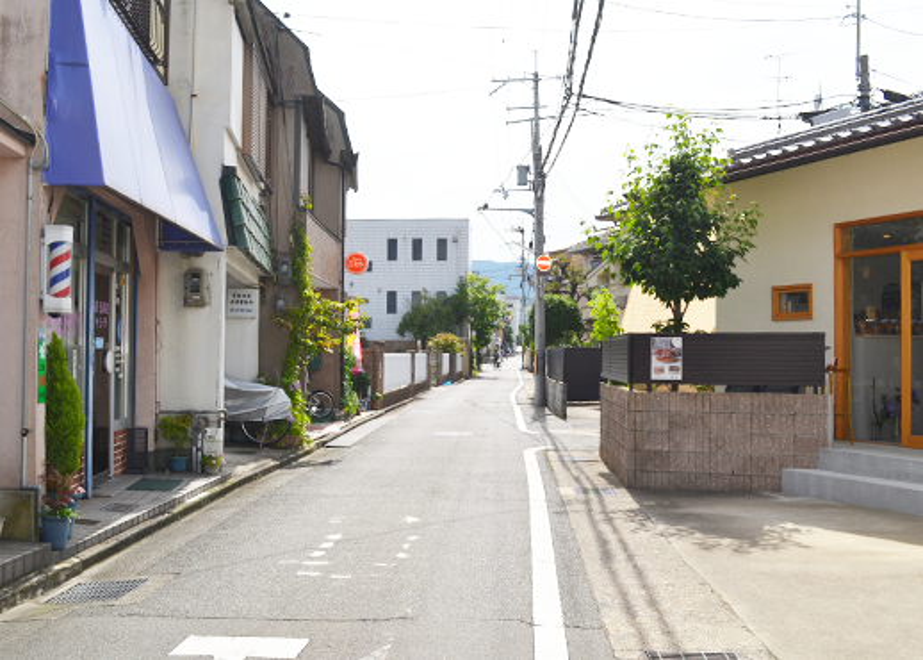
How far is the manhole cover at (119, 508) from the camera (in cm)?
859.4
